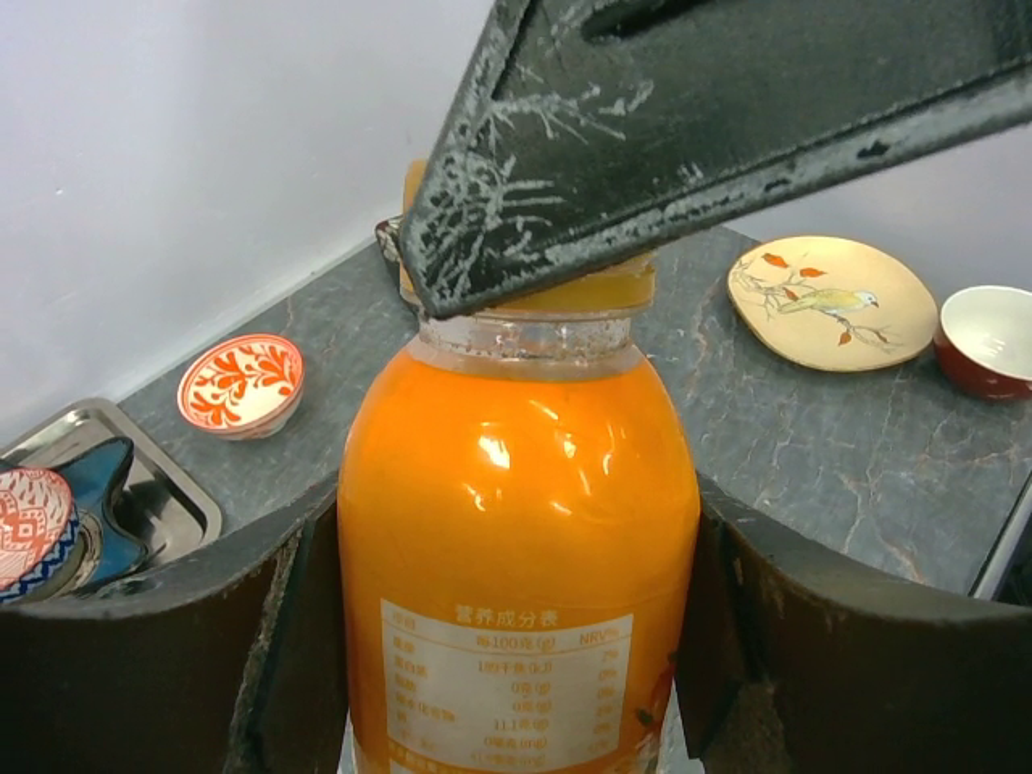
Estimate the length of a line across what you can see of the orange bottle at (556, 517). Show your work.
Physical size ≈ 5.8 cm
Endpoints: (337, 517), (699, 517)
Size in pixels = 699 − 337 = 362 px
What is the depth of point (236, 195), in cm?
66.7
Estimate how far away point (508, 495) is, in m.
0.086
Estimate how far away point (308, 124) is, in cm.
69.0
